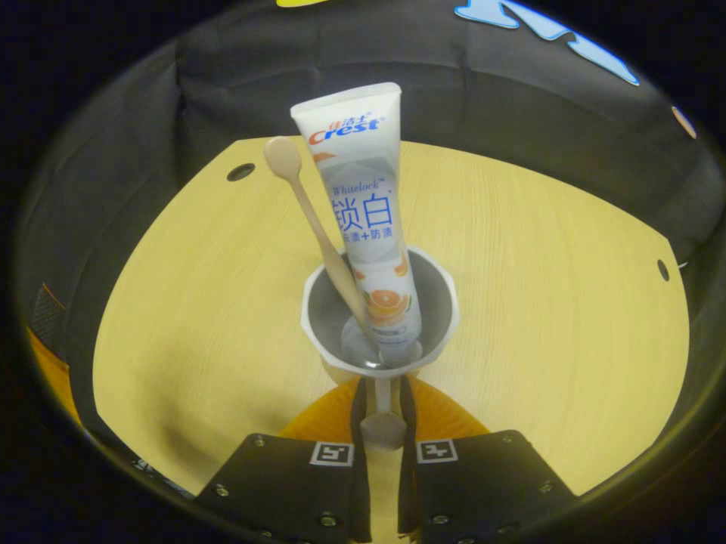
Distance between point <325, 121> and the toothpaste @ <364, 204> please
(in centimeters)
approx 4.0 centimeters
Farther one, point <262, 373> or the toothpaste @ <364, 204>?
Point <262, 373> lies farther out.
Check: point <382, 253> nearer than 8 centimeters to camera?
No.
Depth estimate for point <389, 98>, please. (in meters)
Its depth is about 0.063 meters.
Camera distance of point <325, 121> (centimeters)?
Maybe 7.0 centimeters.
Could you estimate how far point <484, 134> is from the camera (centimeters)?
Maybe 35.0 centimeters.
